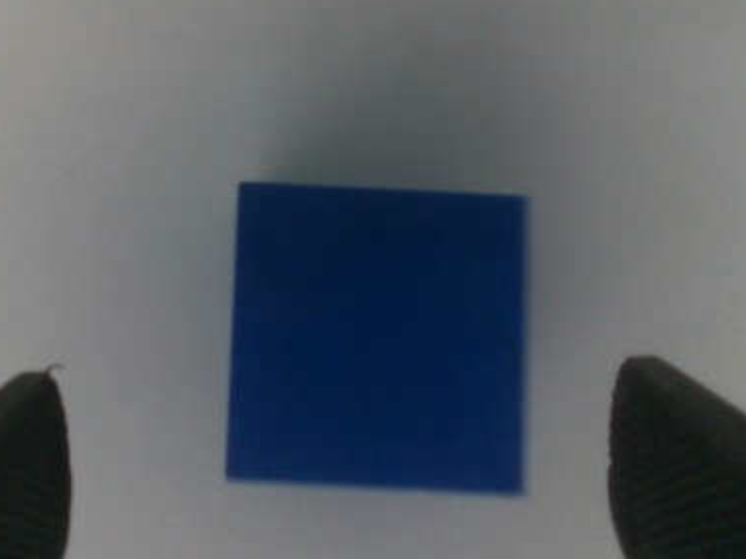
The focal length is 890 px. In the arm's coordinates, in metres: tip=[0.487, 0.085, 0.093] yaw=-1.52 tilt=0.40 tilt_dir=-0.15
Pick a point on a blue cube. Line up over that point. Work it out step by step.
Blue cube: at (378, 290)
Going straight down, the gripper lands at: (312, 386)
Offset right in the picture ≈ 0.013 m
Offset up in the picture ≈ 0.016 m
Picture right, in the arm's axes = (cos(yaw), sin(yaw)) = (cos(-1.52), sin(-1.52)) = (0.051, -0.999)
Picture up, in the arm's axes = (-sin(yaw), cos(yaw)) = (0.999, 0.051)
Move = offset right · picture right + offset up · picture up = 0.013 · (0.051, -0.999) + 0.016 · (0.999, 0.051) = (0.017, -0.012) m
Target = tip + move = (0.487, 0.085) + (0.017, -0.012) = (0.504, 0.073) m
Distance to move = √(0.017² + (-0.012)²) = 0.021 m
Lined up before the move (within 0.02 m)? 0.021 ≥ 0.02, so no
